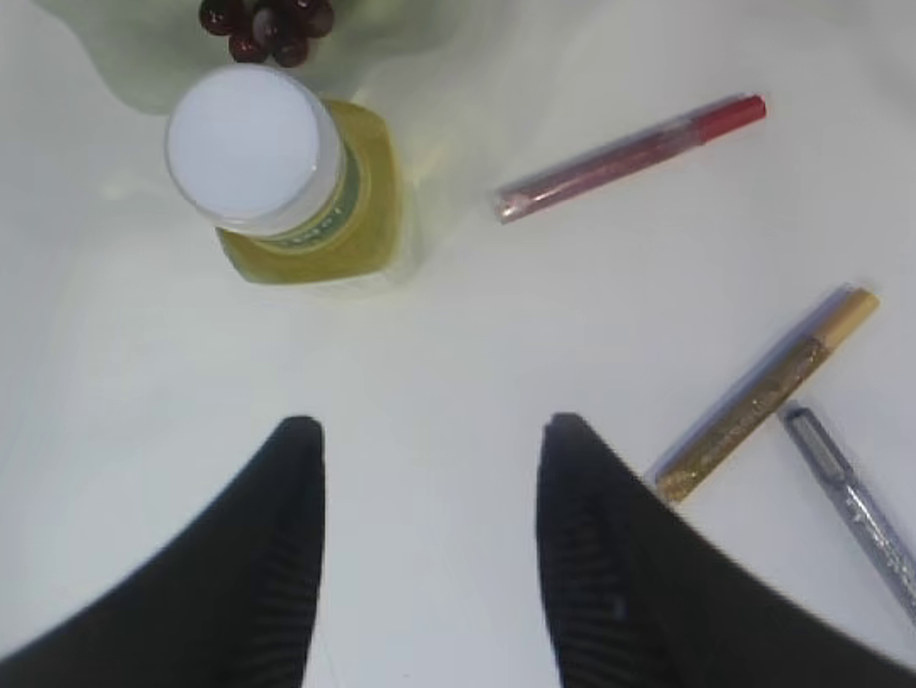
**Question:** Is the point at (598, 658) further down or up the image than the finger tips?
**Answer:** The point at (598, 658) is further down in the image.

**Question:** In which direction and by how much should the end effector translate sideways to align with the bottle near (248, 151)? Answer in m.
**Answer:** From here, 0.04 m left.

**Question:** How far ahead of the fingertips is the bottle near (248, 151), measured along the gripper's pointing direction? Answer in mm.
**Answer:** 91 mm in the pointing direction.

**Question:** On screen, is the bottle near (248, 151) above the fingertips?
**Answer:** Yes.

